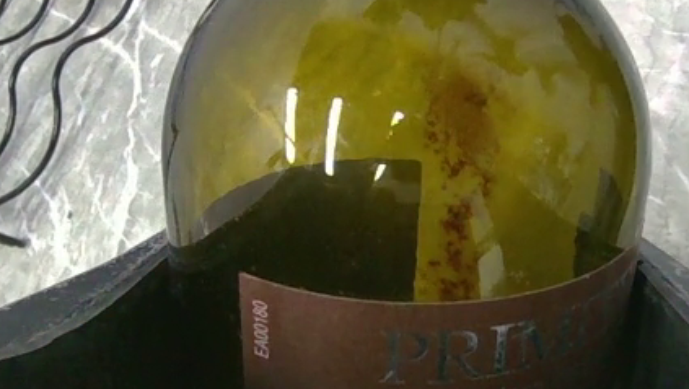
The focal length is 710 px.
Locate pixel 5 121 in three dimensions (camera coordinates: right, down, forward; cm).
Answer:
(-18.4, -4.1, 41.2)

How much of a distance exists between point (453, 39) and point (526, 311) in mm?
34

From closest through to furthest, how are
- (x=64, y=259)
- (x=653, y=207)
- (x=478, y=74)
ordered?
(x=478, y=74), (x=653, y=207), (x=64, y=259)

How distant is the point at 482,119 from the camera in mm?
81

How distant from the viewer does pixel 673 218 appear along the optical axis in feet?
0.759

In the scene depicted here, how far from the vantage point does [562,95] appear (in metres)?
0.084

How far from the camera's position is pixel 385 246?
0.082 m

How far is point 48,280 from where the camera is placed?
0.345 metres

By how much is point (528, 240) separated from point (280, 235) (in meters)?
0.030

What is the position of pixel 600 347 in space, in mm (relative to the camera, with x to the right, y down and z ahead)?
(36, 21, 96)

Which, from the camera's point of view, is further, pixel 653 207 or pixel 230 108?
pixel 653 207

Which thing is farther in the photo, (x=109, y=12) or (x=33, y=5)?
(x=33, y=5)

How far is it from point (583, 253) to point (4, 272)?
33.3 centimetres

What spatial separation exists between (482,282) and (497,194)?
0.035 feet

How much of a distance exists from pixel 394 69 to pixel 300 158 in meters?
0.015

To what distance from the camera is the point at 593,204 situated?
87mm

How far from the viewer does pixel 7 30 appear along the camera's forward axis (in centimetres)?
45.2

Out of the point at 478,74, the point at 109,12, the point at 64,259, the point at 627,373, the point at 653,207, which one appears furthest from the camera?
the point at 109,12

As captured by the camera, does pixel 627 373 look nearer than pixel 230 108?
No

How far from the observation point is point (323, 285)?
0.084 metres

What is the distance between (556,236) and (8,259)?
0.335m

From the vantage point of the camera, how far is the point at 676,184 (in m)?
0.236

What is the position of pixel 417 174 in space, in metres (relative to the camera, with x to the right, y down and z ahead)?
(0.009, -0.002, 0.081)
